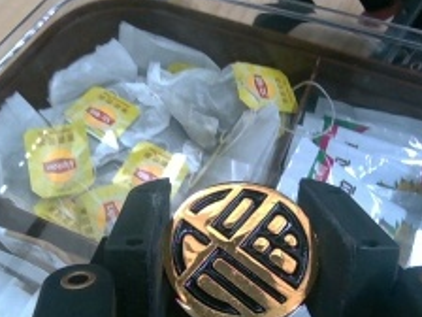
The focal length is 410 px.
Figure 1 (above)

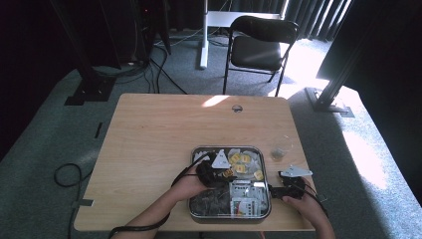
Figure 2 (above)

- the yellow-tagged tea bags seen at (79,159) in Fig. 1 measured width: 2.7 centimeters.
